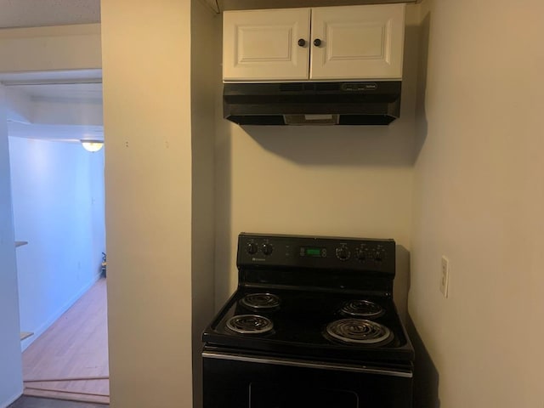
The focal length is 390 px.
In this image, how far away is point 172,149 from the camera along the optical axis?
1.64 m

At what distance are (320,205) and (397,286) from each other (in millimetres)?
540

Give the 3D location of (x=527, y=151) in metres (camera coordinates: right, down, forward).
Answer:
(0.50, -0.10, 0.77)

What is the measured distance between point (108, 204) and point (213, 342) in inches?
31.0

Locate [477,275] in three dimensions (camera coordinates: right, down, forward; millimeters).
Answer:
(530, 185, 1011)

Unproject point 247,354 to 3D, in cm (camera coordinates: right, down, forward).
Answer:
(-8, 51, 134)

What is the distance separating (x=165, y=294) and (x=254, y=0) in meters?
1.42

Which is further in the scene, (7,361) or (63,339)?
(63,339)

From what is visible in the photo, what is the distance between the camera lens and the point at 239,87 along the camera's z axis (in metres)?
1.59

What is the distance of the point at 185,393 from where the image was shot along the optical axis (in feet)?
5.65

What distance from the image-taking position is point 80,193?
609cm

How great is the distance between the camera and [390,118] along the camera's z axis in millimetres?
1664

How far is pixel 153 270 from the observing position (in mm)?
1703

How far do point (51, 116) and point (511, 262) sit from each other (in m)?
3.61

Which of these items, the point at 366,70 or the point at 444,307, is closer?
the point at 444,307

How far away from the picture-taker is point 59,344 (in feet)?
13.4

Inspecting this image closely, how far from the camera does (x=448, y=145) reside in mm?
1294

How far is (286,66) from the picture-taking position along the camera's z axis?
5.11ft

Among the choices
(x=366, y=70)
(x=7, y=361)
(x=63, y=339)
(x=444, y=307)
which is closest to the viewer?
(x=444, y=307)

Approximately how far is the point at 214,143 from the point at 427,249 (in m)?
1.10

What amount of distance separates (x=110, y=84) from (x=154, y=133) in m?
0.29

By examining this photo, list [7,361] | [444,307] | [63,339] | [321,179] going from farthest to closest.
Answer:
[63,339]
[7,361]
[321,179]
[444,307]

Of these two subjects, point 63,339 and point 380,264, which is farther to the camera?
point 63,339
